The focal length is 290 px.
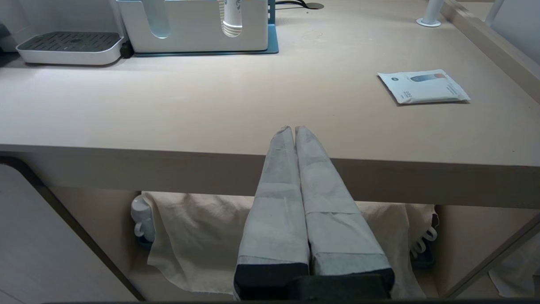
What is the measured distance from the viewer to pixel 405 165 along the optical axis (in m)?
0.383

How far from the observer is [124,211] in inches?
27.75

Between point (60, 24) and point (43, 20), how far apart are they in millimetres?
29

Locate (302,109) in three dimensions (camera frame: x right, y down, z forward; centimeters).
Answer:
(5.0, -6.7, 45.7)

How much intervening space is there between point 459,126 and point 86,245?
0.726 m

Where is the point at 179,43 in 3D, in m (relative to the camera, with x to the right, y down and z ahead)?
(-0.184, -0.219, 0.578)

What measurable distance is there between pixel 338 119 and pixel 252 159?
15.1 centimetres

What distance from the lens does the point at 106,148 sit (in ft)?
1.293

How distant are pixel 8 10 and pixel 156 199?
47.7 cm

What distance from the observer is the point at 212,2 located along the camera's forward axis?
527 millimetres

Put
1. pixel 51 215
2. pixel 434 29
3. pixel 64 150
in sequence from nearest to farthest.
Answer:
pixel 64 150, pixel 51 215, pixel 434 29

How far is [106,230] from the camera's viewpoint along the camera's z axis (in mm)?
647

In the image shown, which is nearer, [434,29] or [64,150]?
[64,150]

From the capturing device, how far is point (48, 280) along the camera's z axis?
0.756 meters

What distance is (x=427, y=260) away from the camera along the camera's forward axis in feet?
2.455

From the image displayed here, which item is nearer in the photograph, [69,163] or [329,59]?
[69,163]

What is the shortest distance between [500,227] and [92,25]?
2.965ft

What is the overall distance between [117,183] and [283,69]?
35.0 centimetres

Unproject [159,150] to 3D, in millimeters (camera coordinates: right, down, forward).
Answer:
(-151, -3, 391)

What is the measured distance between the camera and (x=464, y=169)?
381mm

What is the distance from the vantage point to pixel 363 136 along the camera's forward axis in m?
0.412

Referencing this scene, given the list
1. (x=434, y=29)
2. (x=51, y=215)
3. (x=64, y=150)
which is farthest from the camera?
(x=434, y=29)
